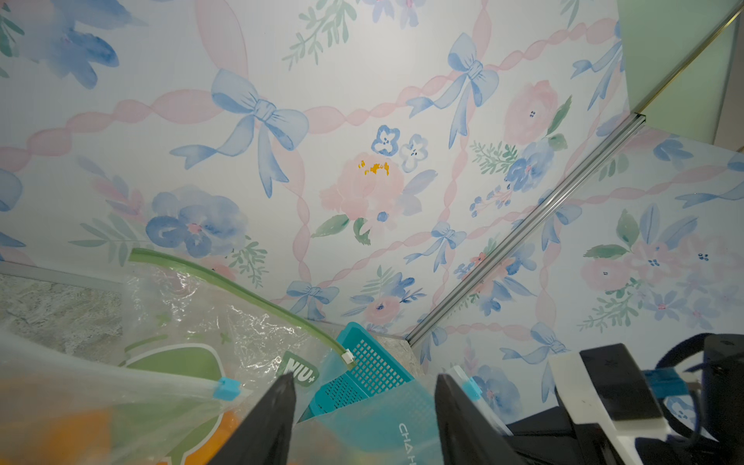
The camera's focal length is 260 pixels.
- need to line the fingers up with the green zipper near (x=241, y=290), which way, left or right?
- left
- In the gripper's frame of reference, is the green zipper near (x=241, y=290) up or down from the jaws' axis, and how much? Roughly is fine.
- down by 0.07 meters
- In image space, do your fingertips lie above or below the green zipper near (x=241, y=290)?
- below
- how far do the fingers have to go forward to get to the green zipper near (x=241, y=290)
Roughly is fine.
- approximately 0.14 meters
